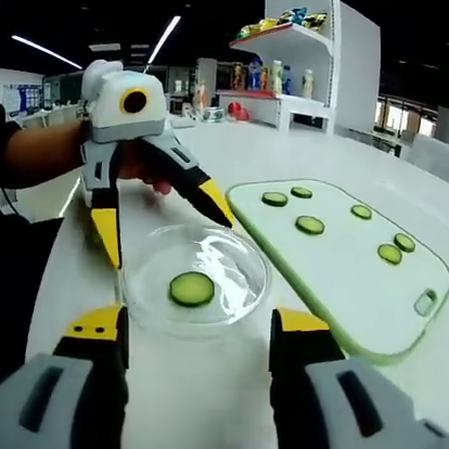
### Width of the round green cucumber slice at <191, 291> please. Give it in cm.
3.1 centimeters.

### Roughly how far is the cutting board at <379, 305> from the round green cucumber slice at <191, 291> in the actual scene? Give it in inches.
5.8 inches.

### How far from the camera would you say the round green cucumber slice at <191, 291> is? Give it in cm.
14.9 centimeters.

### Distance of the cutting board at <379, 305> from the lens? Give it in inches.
4.9 inches.

